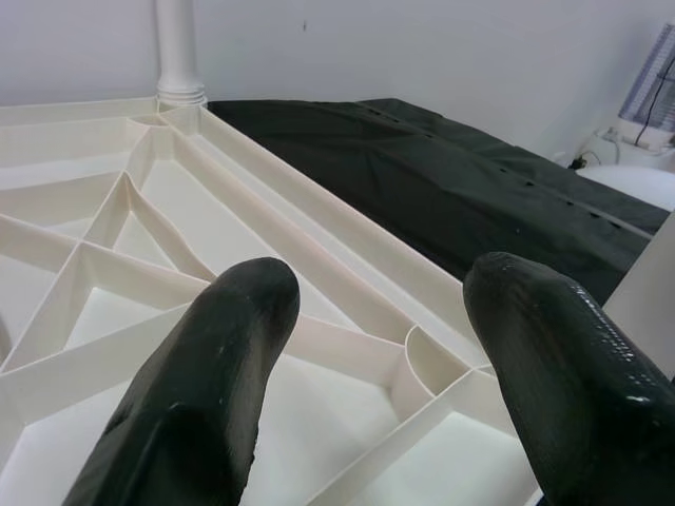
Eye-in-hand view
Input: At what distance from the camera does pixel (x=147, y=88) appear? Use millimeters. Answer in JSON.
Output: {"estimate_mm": 408}
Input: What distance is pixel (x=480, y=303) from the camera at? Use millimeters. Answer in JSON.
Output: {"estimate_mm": 94}
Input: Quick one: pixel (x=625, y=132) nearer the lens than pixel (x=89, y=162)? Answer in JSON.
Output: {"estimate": false}
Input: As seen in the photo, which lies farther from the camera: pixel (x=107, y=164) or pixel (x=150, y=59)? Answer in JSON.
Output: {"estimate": "pixel (x=150, y=59)"}
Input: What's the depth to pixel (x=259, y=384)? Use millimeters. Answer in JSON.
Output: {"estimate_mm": 78}
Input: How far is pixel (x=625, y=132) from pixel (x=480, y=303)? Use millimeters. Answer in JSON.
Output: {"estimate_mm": 1182}
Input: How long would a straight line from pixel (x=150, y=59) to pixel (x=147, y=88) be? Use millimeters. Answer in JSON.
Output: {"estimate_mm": 26}
